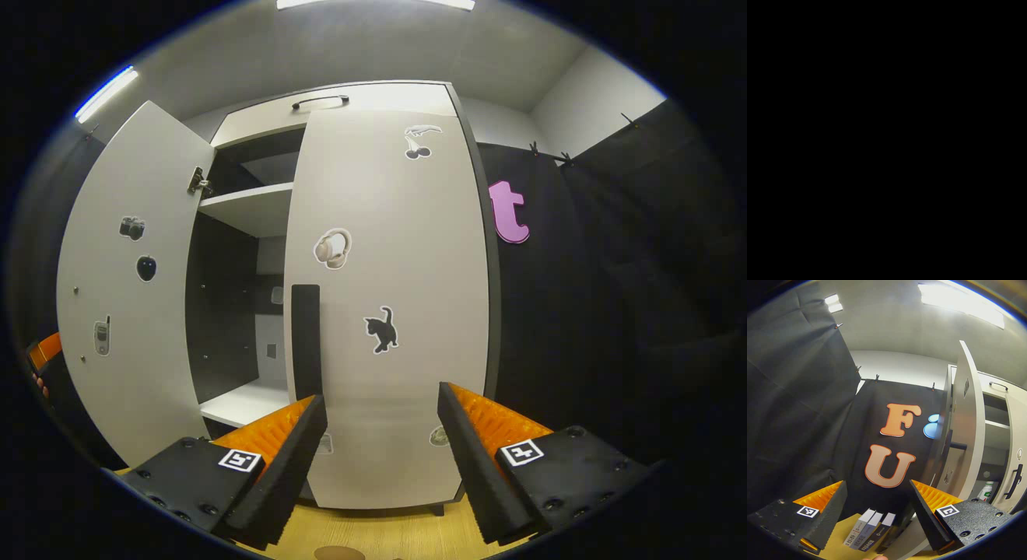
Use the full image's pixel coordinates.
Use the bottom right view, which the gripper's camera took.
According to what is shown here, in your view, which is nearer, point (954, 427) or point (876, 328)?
point (954, 427)

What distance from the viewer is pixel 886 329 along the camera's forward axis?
5.487ft

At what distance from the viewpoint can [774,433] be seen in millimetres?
362

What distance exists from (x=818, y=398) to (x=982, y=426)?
73.6 centimetres

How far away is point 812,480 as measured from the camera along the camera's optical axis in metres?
0.62

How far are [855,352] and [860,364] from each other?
0.60 metres

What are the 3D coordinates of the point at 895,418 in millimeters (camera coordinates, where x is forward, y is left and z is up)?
(1009, -68, 13)

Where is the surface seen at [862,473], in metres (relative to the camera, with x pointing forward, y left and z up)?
(0.840, 0.180, -0.459)

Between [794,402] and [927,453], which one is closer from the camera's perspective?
[794,402]

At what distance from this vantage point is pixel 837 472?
80.2 cm

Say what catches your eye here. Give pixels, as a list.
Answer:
- yellow wooden table [840, 548]
- white bottle [985, 492]

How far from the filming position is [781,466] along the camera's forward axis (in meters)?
0.40

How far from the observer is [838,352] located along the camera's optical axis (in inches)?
28.08

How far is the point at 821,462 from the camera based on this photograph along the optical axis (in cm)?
71.7

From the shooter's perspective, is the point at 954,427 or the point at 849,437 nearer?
the point at 954,427

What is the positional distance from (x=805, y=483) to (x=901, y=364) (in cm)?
224.9

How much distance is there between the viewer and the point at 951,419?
0.40m

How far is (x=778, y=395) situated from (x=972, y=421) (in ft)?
2.07
